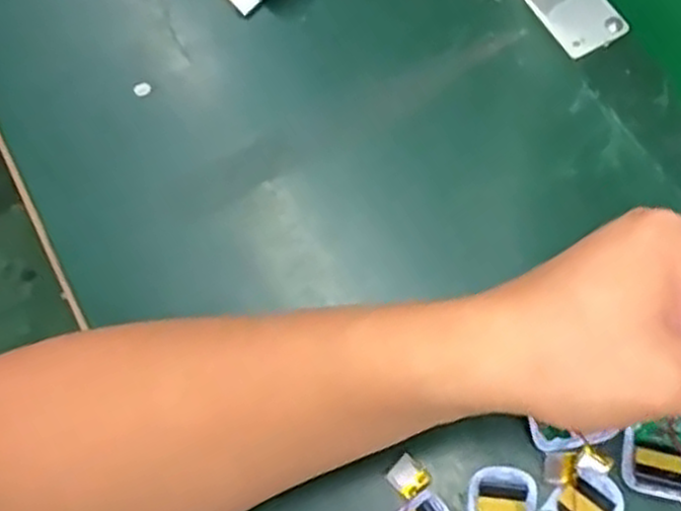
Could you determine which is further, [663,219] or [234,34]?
[234,34]

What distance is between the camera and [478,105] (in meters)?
0.433

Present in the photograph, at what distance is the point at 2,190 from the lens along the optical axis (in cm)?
132.8

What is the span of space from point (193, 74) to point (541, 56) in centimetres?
20.0

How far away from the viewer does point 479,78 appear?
0.437 meters

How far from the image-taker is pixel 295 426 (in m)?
0.301

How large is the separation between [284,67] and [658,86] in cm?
21.0

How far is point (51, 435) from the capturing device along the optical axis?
0.312 metres

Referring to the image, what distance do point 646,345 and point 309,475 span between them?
150 mm

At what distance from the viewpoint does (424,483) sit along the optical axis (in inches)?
14.11

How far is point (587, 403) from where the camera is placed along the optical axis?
0.271 m

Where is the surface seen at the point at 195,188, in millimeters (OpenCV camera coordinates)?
(-78, -37, 442)

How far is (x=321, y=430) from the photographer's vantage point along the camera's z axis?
0.305 m

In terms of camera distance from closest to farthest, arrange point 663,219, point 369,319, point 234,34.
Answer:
1. point 663,219
2. point 369,319
3. point 234,34

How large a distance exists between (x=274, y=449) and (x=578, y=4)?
0.302 metres

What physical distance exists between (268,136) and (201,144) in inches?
1.50

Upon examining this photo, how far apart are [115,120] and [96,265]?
0.283ft

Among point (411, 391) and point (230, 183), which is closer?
point (411, 391)

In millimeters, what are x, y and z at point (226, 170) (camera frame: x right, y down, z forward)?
(-61, -47, 442)

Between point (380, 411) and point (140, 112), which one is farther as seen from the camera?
point (140, 112)

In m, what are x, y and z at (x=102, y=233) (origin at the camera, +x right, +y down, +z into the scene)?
(-0.127, -0.012, 0.445)

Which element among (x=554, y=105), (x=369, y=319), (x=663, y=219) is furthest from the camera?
(x=554, y=105)

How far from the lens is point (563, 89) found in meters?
0.425
